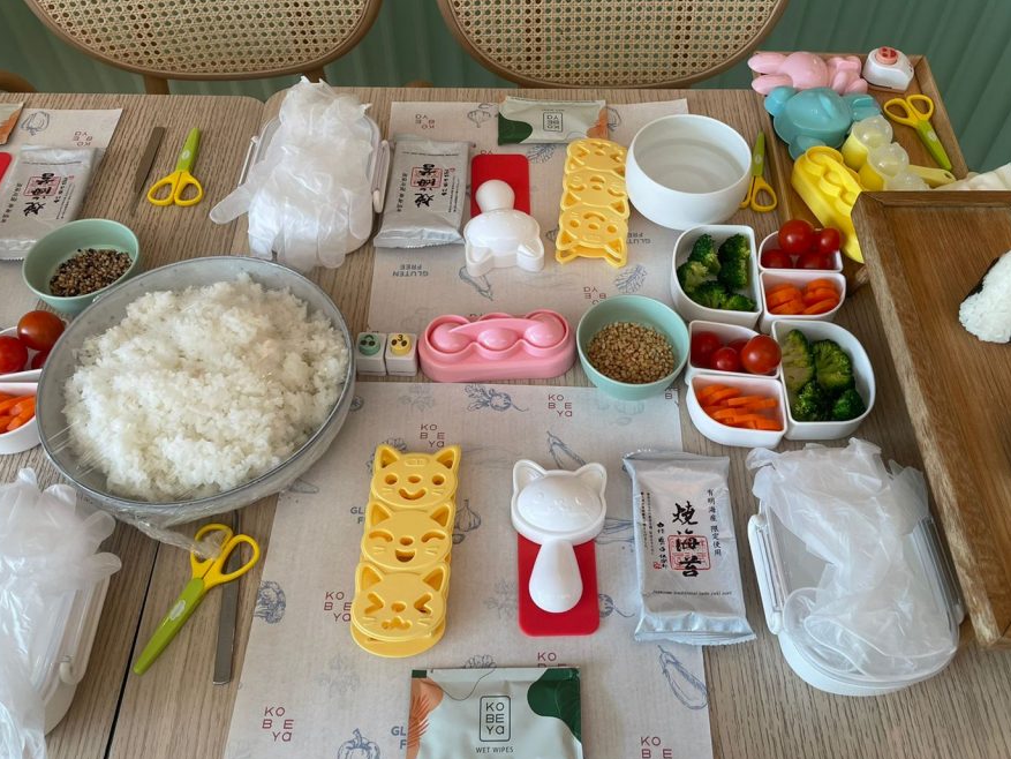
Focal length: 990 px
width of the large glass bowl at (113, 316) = 0.236 meters.
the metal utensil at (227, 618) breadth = 0.010 meters.
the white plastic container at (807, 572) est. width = 0.140 meters.
